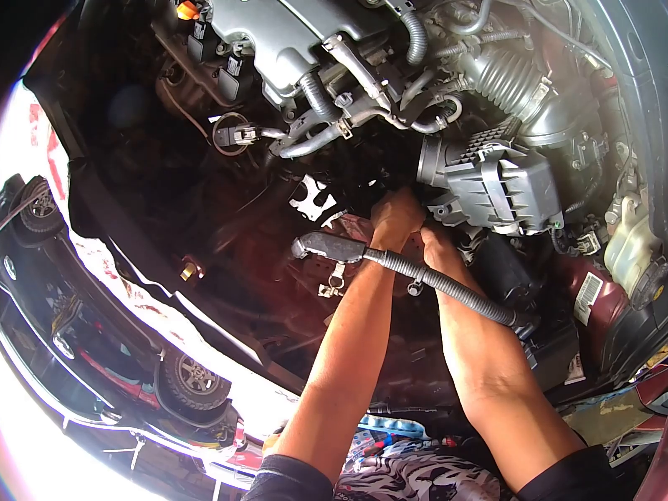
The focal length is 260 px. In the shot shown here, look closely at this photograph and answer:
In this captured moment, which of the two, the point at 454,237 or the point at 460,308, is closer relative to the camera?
the point at 460,308

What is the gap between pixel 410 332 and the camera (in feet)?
1.850

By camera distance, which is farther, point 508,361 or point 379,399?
point 379,399

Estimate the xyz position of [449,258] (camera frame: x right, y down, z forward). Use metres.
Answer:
(0.180, 0.012, 0.375)

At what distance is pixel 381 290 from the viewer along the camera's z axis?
1.064ft

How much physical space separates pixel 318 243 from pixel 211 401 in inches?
103.15

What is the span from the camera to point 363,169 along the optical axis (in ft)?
1.834

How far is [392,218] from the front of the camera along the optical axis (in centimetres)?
37.1

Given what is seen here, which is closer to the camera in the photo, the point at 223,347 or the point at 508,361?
the point at 508,361

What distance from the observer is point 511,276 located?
289 millimetres

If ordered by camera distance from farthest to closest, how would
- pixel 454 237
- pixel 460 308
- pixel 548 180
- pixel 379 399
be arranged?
1. pixel 454 237
2. pixel 379 399
3. pixel 460 308
4. pixel 548 180

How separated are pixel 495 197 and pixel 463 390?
228 mm

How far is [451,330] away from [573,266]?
26.0 cm

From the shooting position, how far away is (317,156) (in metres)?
0.405

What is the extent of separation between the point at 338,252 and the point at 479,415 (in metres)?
0.249

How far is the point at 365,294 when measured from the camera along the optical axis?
320 millimetres

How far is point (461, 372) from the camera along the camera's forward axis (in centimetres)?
24.7

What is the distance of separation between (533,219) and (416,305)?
405 millimetres

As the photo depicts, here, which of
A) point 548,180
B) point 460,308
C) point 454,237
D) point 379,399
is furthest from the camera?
point 454,237

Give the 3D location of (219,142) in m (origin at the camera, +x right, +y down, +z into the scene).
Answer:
(-0.148, -0.137, 0.282)

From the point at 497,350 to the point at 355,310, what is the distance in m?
0.178

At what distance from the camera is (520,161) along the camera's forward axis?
22.4 centimetres

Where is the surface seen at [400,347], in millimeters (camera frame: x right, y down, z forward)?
(136, 201, 493)
